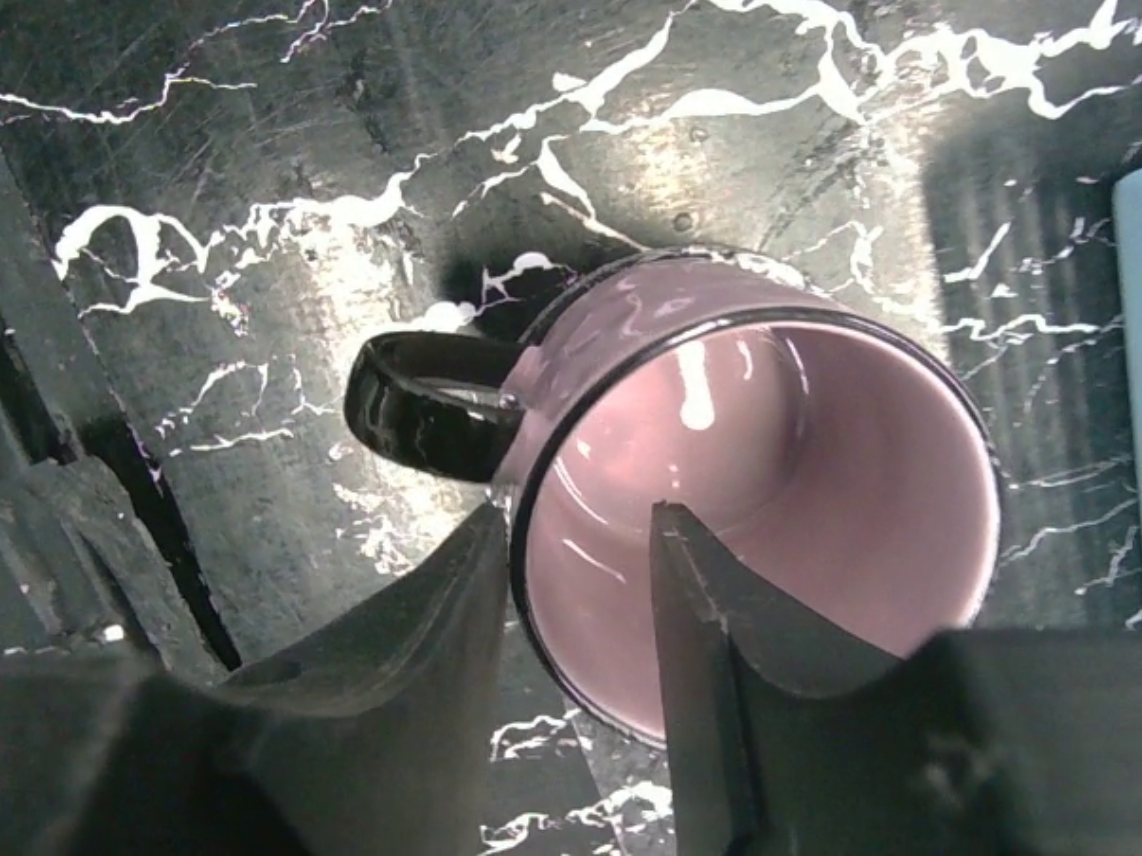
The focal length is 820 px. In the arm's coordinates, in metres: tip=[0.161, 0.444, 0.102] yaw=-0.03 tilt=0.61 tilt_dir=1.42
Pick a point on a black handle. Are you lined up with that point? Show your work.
Black handle: pixel (446, 434)
Going straight down, the gripper lands at: (547, 506)
Offset right in the picture ≈ -0.017 m
Offset up in the picture ≈ 0.014 m
Picture right, in the arm's axes = (cos(yaw), sin(yaw)) = (cos(-0.03), sin(-0.03)) = (1.000, -0.030)
Picture up, in the arm's axes = (-sin(yaw), cos(yaw)) = (0.030, 1.000)
Move = offset right · picture right + offset up · picture up = -0.017 · (1.000, -0.030) + 0.014 · (0.030, 1.000) = (-0.017, 0.015) m
Target = tip + move = (0.161, 0.444) + (-0.017, 0.015) = (0.144, 0.459) m
Distance to move = √((-0.017)² + 0.015²) = 0.023 m
Lined up (within 0.02 m)? 0.023 ≥ 0.02, so no
